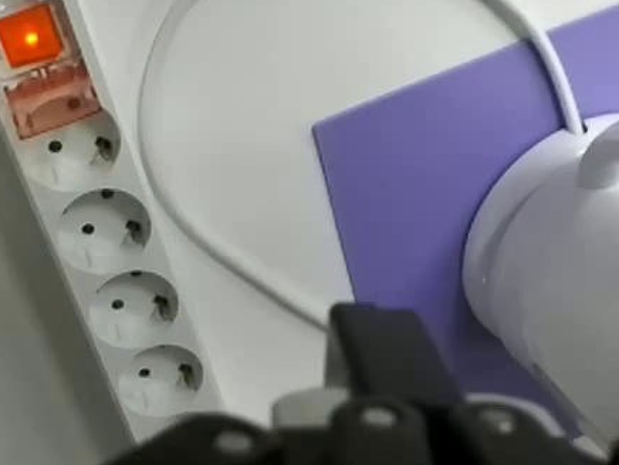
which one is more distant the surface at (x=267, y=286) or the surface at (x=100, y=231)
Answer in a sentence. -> In this photo, of the surface at (x=267, y=286) and the surface at (x=100, y=231), the more distant one is the surface at (x=267, y=286).
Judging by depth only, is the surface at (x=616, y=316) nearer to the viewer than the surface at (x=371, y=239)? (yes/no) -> yes
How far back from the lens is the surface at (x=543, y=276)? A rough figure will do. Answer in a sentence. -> In camera coordinates, the surface at (x=543, y=276) has a depth of 49 cm.
